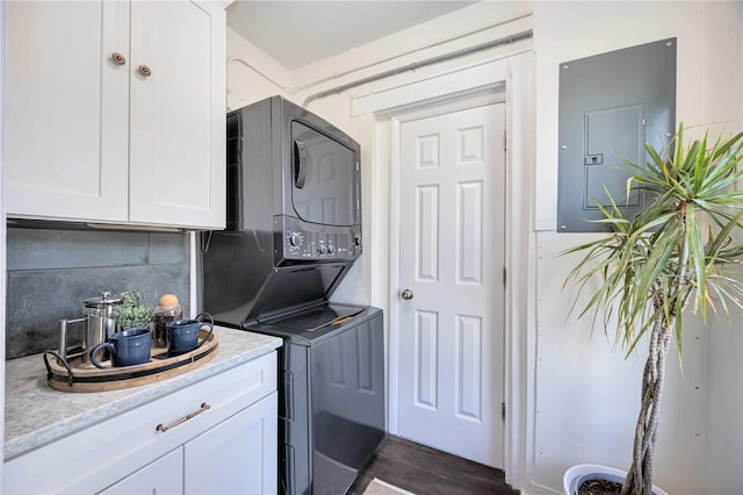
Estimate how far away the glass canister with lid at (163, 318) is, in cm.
122.0
